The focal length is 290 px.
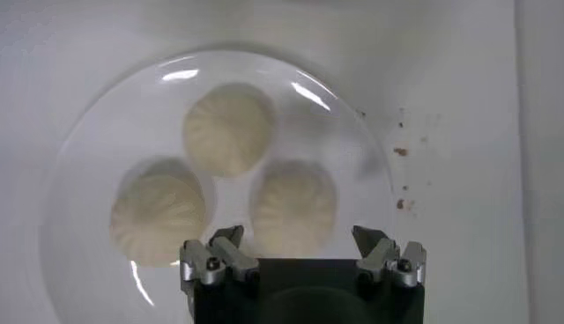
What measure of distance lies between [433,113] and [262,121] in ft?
0.621

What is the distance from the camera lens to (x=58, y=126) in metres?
0.268

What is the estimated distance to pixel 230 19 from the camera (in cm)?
29.4

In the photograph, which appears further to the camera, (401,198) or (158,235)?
(401,198)

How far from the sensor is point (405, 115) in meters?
0.312

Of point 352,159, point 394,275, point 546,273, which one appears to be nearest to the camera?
point 394,275

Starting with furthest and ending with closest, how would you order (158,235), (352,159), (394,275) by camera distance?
(352,159), (158,235), (394,275)

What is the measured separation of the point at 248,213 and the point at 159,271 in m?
0.097

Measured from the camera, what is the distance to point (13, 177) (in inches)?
10.30

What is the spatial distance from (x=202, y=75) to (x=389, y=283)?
229mm

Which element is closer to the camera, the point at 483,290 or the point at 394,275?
the point at 394,275

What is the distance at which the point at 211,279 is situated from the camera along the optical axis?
13.9 cm

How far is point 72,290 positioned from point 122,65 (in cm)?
21.3

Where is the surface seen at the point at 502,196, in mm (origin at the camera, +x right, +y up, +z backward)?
(245, -38, -323)

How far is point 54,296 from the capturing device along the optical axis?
0.256m

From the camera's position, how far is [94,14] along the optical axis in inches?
10.94

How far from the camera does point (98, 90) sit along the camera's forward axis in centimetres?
27.4

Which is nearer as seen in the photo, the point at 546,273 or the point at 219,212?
the point at 219,212

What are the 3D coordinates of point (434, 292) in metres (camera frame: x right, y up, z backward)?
(0.160, -0.139, -0.307)

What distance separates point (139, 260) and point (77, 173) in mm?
96

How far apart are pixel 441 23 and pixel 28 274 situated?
1.597ft

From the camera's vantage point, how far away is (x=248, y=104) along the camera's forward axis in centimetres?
27.9

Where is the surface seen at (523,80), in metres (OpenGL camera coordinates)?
(0.277, 0.096, -0.333)
